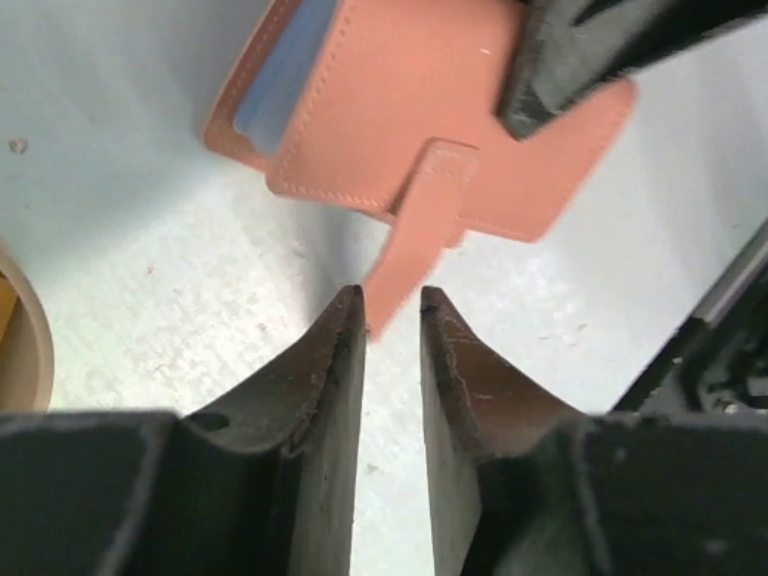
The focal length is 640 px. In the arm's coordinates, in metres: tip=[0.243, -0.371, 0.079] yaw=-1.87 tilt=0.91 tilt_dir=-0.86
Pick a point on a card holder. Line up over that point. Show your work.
Card holder: at (356, 102)
Spot straight below the gripper: (276, 255)
Gap right in the image: about 0.005 m
Gap up in the image: about 0.046 m
Image right, in the arm's axes = (cos(yaw), sin(yaw)) = (cos(-1.87), sin(-1.87)) = (-0.295, -0.956)
Image up, in the arm's axes = (-sin(yaw), cos(yaw)) = (0.956, -0.295)
Move = gap right * image right + gap up * image up = 0.005 * (-0.295, -0.956) + 0.046 * (0.956, -0.295) = (0.043, -0.018) m
Target = tip + move = (0.243, -0.371) + (0.043, -0.018) = (0.286, -0.389) m
Length of the move = sqrt(0.043^2 + (-0.018)^2) = 0.047 m
Lined up before moving (within 0.02 m)? 0.047 >= 0.02, so no
